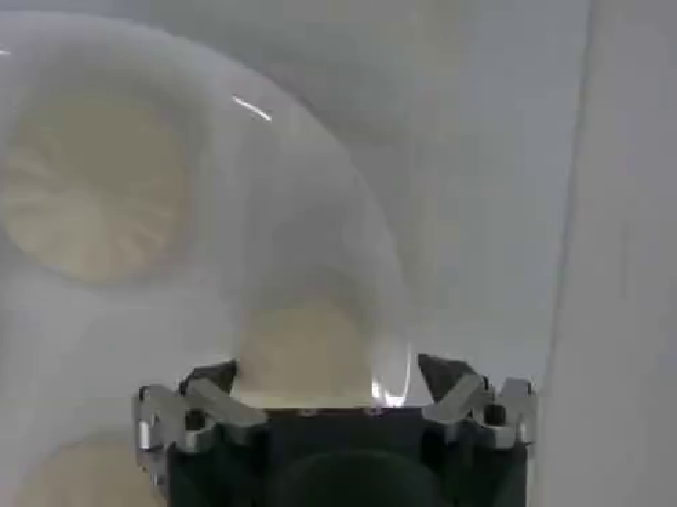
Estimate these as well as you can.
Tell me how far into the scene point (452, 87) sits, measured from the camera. Estimated at 28.5 centimeters.
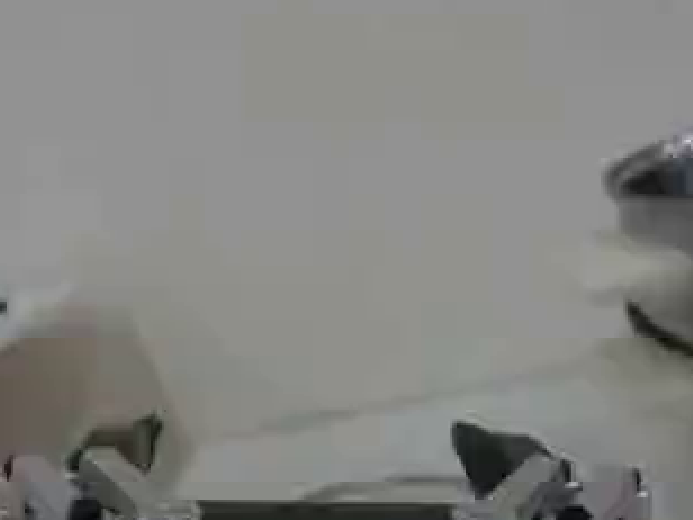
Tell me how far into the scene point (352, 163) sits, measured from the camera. Estimated at 69.5 centimeters.
